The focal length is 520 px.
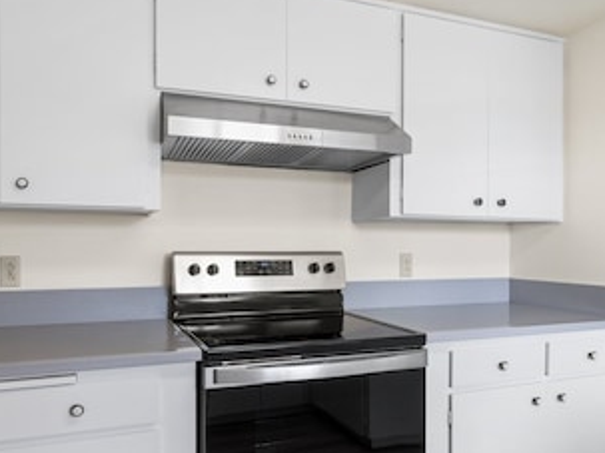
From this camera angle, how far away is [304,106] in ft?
6.58

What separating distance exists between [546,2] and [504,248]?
3.85 feet

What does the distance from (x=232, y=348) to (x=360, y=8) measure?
1.42 meters

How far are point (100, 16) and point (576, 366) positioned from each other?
2176mm

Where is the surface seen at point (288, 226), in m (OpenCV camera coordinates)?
(-0.07, 0.00, 2.30)

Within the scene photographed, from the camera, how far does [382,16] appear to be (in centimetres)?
216

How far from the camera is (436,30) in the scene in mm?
2258

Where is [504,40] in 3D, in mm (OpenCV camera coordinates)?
(884, -817, 2419)

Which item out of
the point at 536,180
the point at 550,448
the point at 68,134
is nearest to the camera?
the point at 68,134

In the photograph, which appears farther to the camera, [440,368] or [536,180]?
[536,180]

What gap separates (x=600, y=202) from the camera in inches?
93.8

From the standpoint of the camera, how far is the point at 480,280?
2700mm

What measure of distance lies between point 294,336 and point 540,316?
118 cm

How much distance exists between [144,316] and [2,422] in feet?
2.42

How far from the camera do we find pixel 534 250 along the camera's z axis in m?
2.69

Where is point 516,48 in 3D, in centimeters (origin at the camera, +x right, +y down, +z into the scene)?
(95, -79, 245)

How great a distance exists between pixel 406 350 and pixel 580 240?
121 centimetres

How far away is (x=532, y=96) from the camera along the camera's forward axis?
2477mm

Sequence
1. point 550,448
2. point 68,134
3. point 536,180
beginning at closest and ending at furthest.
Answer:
point 68,134 < point 550,448 < point 536,180

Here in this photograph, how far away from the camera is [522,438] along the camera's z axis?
2.00m

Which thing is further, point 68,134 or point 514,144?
point 514,144

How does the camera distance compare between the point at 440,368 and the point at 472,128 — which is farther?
the point at 472,128

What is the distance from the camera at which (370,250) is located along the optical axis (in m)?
2.46
